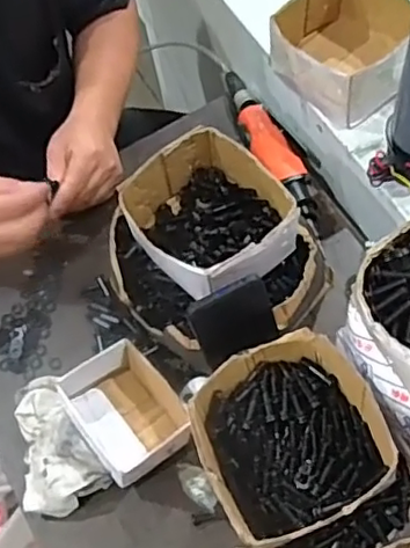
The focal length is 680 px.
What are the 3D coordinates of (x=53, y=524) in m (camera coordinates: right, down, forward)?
(-0.156, 0.258, 0.692)

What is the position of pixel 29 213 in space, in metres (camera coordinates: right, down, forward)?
(-0.188, -0.063, 0.750)

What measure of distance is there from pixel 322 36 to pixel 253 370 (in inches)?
18.64

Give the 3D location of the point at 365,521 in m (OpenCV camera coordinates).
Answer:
(0.143, 0.222, 0.583)

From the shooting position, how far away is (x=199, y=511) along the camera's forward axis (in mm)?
671

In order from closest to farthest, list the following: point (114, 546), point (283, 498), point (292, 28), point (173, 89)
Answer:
point (283, 498) < point (114, 546) < point (292, 28) < point (173, 89)

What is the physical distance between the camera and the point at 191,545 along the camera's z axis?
0.662 metres

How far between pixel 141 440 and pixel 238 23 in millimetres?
560

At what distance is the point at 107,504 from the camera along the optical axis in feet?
2.298

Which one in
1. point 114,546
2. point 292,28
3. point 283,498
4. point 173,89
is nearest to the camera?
point 283,498

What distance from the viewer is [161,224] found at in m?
0.756

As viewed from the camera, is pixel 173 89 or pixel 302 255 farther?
pixel 173 89

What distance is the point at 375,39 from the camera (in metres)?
0.849

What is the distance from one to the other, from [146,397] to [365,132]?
39.4cm

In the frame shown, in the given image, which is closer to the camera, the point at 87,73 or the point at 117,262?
the point at 117,262

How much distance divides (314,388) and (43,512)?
0.307 m

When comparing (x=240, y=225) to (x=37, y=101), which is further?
(x=37, y=101)

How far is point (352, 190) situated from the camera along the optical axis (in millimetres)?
850

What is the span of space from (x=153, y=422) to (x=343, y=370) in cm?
23.3

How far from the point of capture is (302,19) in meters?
0.839

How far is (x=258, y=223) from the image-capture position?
731 millimetres

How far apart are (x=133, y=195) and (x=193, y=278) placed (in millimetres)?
110

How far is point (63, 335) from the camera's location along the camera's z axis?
801mm
